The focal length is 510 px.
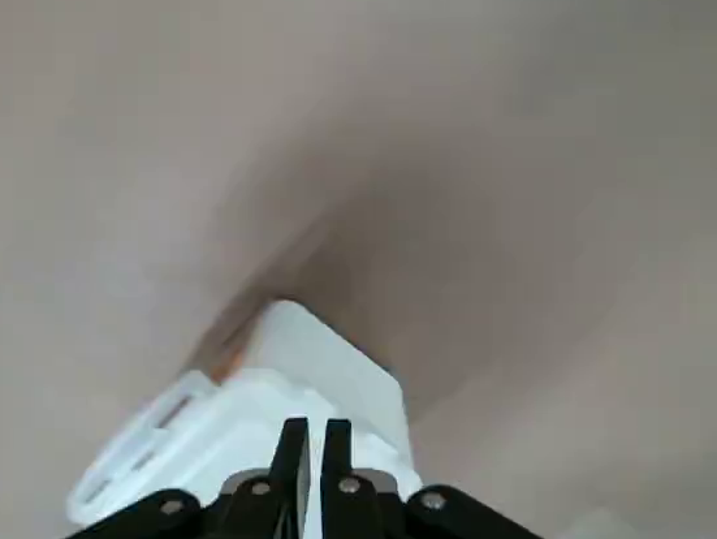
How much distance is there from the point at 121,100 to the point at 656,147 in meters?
0.357

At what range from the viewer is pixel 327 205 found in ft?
1.179

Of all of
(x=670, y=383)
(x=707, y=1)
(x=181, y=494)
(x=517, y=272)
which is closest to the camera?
(x=181, y=494)

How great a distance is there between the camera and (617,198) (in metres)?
0.349

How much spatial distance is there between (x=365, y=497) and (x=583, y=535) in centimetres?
49.2

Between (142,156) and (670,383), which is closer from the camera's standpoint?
(142,156)

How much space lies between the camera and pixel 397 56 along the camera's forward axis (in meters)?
0.315

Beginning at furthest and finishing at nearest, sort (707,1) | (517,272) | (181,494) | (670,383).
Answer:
(670,383) → (517,272) → (707,1) → (181,494)

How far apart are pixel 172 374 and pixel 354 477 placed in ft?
1.174

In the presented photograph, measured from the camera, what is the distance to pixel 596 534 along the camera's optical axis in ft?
1.609

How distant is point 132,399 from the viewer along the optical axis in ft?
1.446

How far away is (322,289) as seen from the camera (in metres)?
0.389

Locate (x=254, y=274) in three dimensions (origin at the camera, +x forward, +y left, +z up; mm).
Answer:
(385, 80, -3)

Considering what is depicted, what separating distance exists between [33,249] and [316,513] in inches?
11.44

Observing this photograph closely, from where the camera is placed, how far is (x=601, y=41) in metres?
0.307

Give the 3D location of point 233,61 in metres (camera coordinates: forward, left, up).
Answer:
(0.320, 0.080, 0.134)

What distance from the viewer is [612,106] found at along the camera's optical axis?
12.73 inches

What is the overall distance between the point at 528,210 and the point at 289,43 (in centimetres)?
19.6

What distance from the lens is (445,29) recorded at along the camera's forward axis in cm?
30.8

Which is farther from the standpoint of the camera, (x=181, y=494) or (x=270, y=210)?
(x=270, y=210)

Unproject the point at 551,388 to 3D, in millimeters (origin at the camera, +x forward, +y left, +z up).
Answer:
(420, -159, -99)
